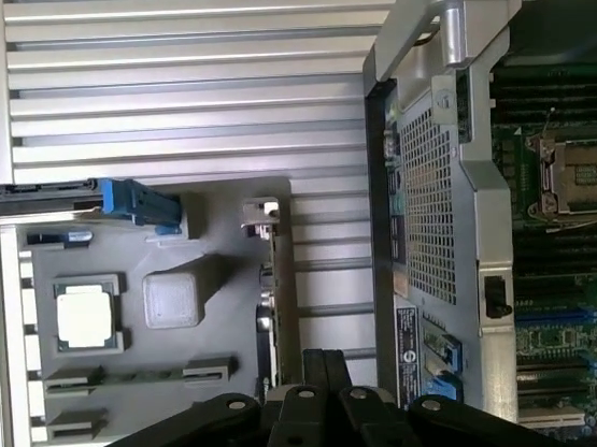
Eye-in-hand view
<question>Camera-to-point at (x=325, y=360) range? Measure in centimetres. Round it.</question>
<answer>Approximately 15 cm.</answer>
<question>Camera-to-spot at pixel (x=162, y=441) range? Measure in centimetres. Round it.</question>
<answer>Approximately 9 cm.</answer>
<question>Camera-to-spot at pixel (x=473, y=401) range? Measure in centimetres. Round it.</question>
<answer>Approximately 21 cm.</answer>
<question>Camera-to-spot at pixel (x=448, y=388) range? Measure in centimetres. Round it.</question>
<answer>Approximately 22 cm.</answer>
